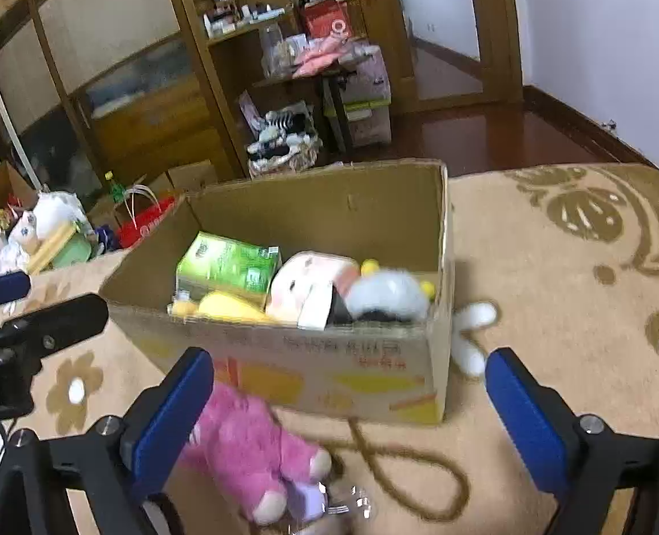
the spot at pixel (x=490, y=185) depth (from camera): 14.7 in
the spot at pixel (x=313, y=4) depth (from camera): 49.8 in
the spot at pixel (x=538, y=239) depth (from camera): 11.5 in
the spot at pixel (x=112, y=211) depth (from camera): 41.3 in
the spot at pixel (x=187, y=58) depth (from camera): 44.6 in
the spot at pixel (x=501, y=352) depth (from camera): 3.9 in
